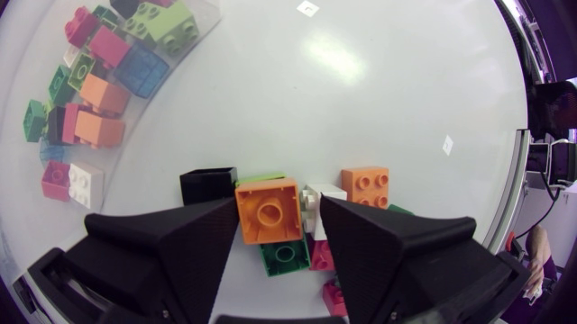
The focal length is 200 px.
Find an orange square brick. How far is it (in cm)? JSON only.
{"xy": [267, 198], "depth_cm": 9.9}
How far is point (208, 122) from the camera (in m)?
0.141
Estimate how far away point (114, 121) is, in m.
0.104
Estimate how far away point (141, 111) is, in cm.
13.0
